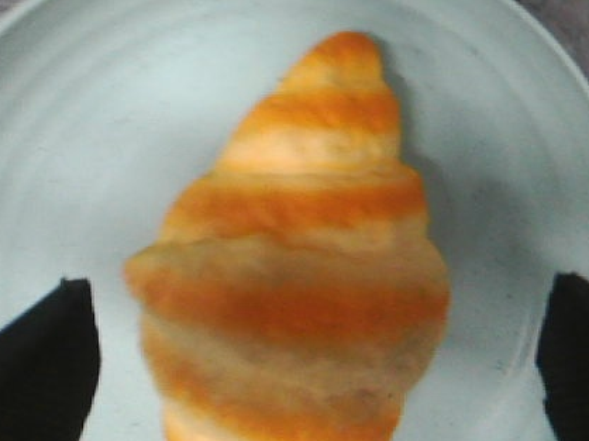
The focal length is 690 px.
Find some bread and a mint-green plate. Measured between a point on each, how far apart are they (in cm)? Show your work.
Bread: at (289, 283), depth ~ 16.6 cm
Mint-green plate: at (57, 141), depth ~ 18.5 cm
Difference across the image ~ 7.1 cm
Depth difference = 18.5 - 16.6 = 1.9 cm
Distance = sqrt(difference across the image**2 + depth difference**2) = sqrt(7.1**2 + 1.9**2) = 7.3 cm
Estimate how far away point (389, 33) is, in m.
0.204
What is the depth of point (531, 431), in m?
0.220
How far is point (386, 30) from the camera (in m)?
0.203
